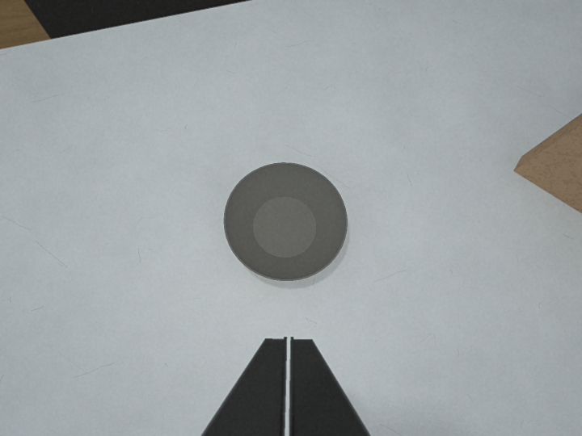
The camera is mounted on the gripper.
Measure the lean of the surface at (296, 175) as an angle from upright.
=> approximately 44°
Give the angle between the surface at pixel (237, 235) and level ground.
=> approximately 45°
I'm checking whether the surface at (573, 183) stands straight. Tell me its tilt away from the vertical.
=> approximately 0°
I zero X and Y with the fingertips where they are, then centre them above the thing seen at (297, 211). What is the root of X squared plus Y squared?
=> approximately 8.0 cm
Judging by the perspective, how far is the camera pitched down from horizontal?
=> approximately 72°
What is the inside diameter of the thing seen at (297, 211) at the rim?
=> approximately 7.9 cm
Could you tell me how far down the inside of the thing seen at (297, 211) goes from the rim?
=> approximately 1.7 cm
